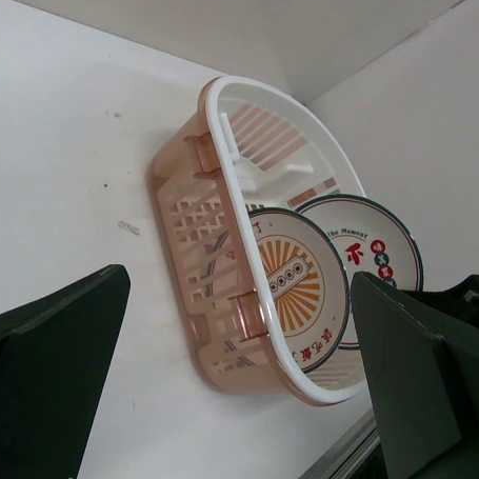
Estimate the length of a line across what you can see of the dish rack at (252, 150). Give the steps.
Actual size ≈ 38.5 cm
Edges: (257, 82), (257, 392)
Apparent size = 392 - 82 = 310 px
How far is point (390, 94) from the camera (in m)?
0.933
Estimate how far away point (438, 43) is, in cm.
86.2
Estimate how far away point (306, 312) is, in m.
0.477
